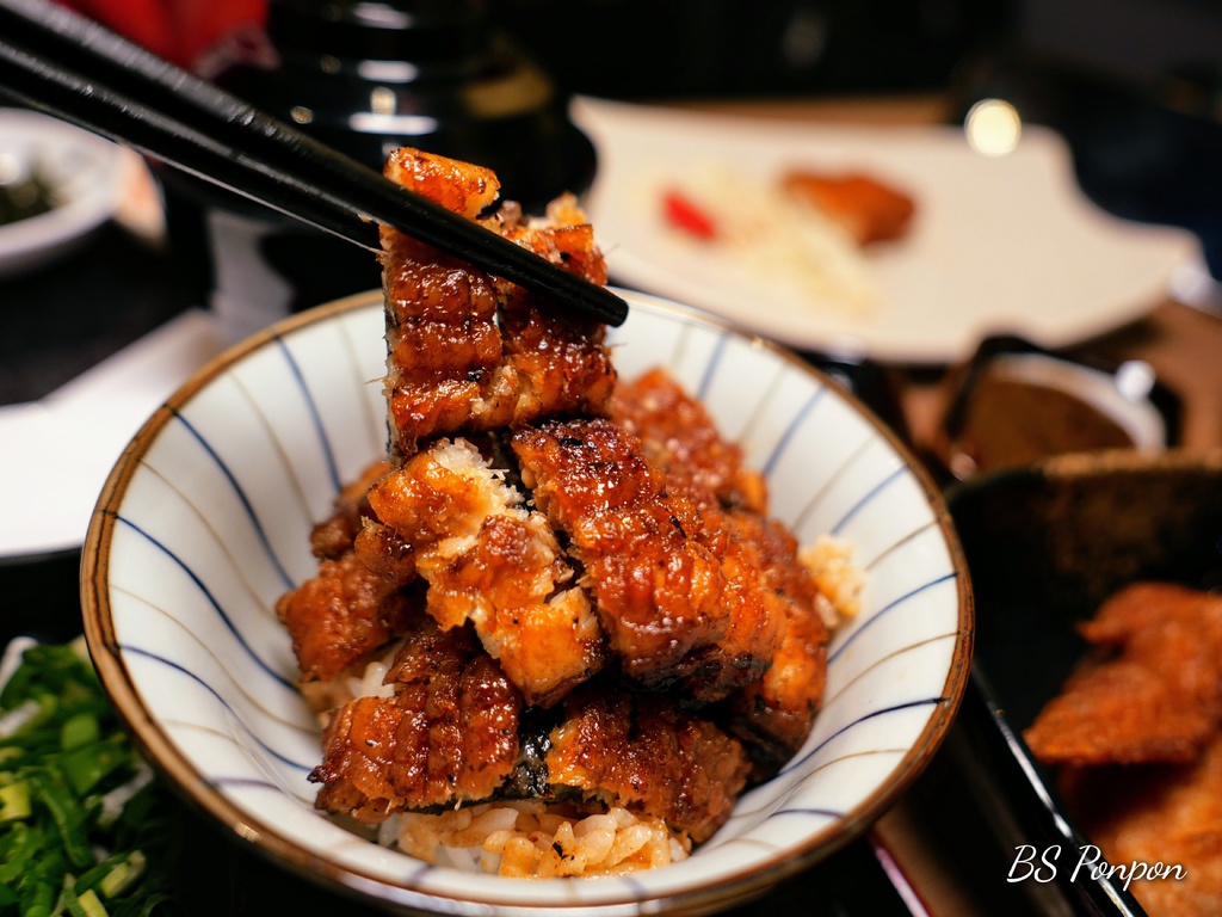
Q1. Does the point at (71, 231) appear deeper in the image than the white plate at (930, 274)?
[A] No [B] Yes
A1. [A] No

Q2. Along the viewing direction, how far away is the point at (486, 247)?
[A] 27 cm [B] 54 cm [C] 14 cm [D] 107 cm
A2. [C] 14 cm

Q3. How much is the distance from the point at (71, 231) to the white plate at (930, 274)?
[A] 14 cm [B] 26 cm
A3. [B] 26 cm

Q4. 30 cm — is the point at (227, 152) closer than that to the camera?
[A] No [B] Yes
A4. [B] Yes

Q5. How far does the point at (86, 732) lie from the point of view of this shot?
[A] 29 cm [B] 17 cm [C] 51 cm
A5. [B] 17 cm

